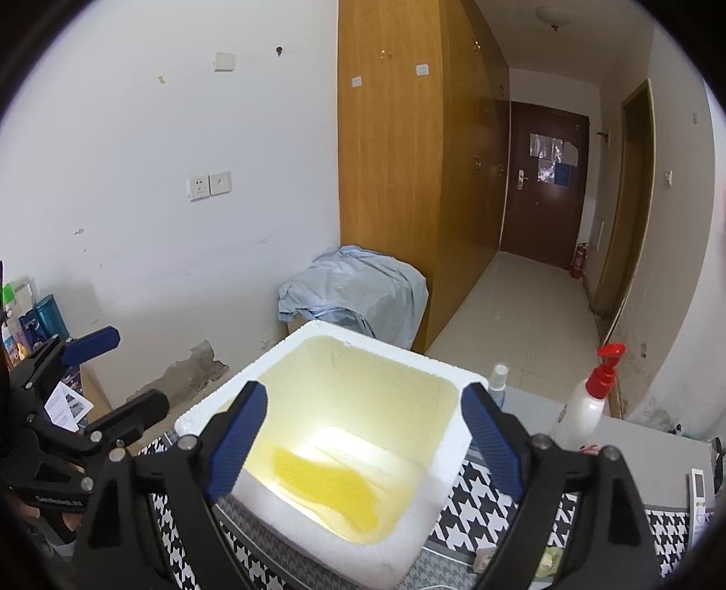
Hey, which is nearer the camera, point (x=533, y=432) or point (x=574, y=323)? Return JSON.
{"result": "point (x=533, y=432)"}
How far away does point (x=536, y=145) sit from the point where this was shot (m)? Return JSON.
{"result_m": 2.45}
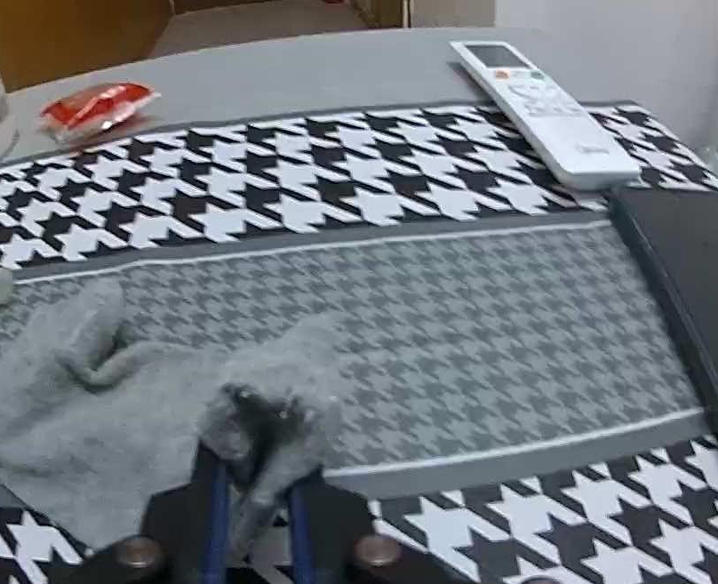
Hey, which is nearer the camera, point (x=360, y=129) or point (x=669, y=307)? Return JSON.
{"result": "point (x=669, y=307)"}
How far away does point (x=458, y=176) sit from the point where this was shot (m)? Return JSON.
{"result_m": 0.27}
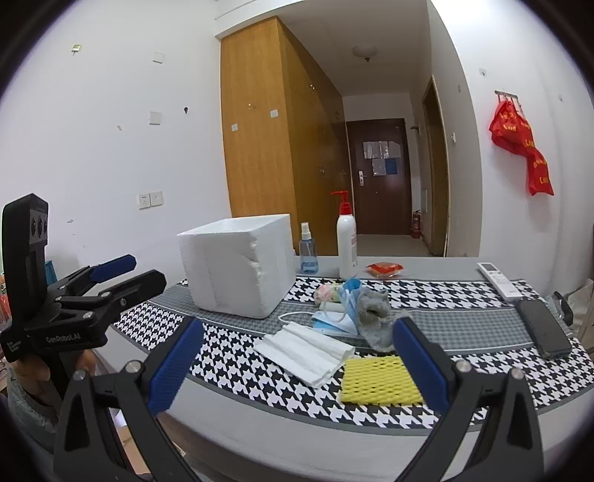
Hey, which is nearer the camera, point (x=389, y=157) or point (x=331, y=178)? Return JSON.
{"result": "point (x=331, y=178)"}
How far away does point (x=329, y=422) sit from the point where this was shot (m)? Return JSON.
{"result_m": 0.18}
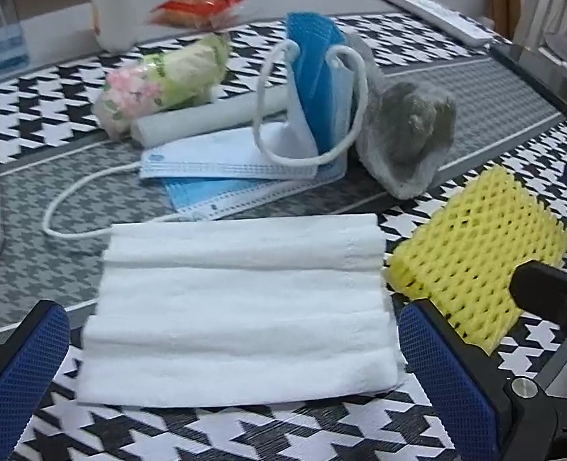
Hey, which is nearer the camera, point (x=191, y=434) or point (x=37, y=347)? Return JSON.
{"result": "point (x=37, y=347)"}
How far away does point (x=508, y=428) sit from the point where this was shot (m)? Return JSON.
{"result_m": 0.06}
